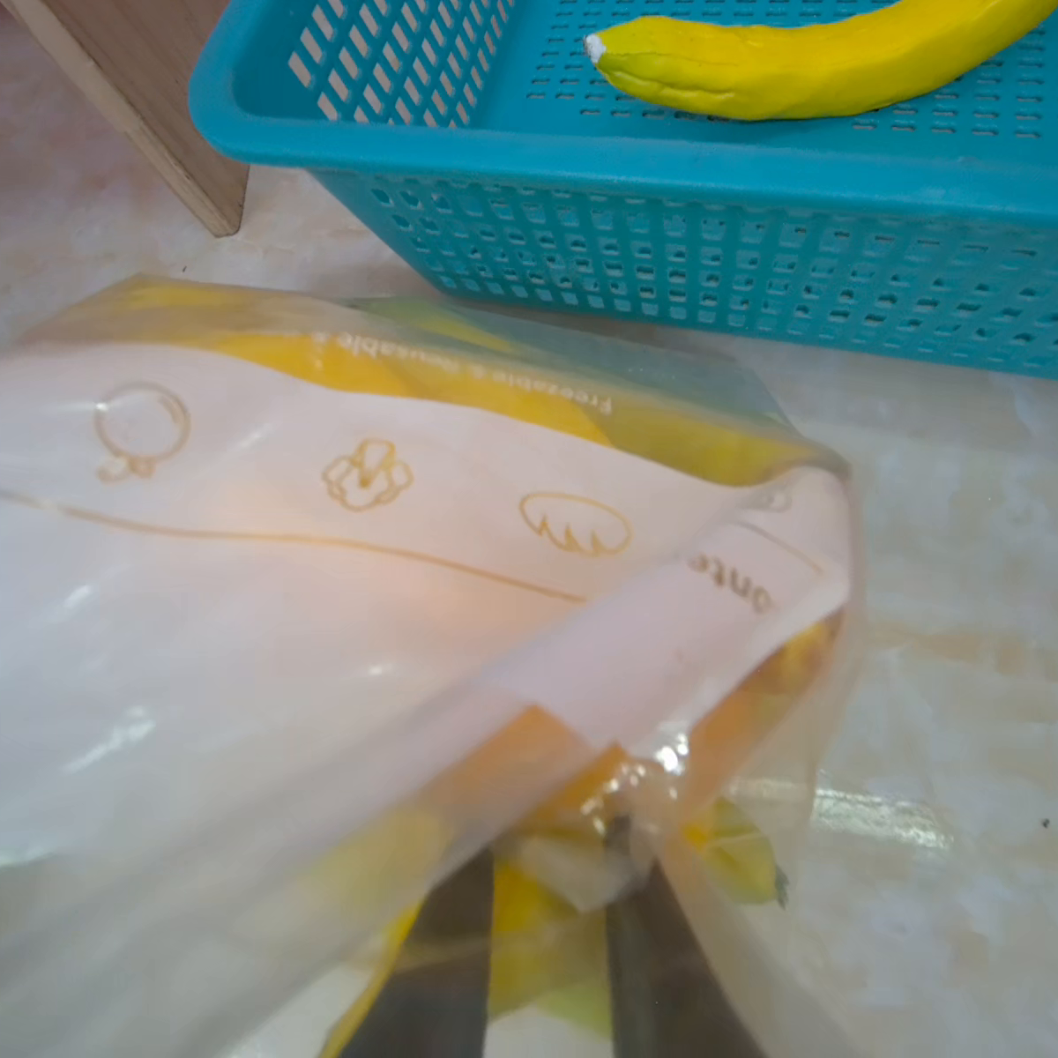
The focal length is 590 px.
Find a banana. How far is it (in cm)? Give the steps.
Location: (845, 68)
Edges: (603, 75), (1002, 49)
Size in pixels = sqrt((1002 - 603)**2 + (75 - 49)**2) = 400 px
Real size ~ 16.1 cm
Distance from the camera = focal length * real size / size in pixels = 590 * 16.1 / 400 = 23.7 cm
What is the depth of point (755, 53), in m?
0.236
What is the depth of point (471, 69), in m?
0.282
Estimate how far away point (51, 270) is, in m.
0.324
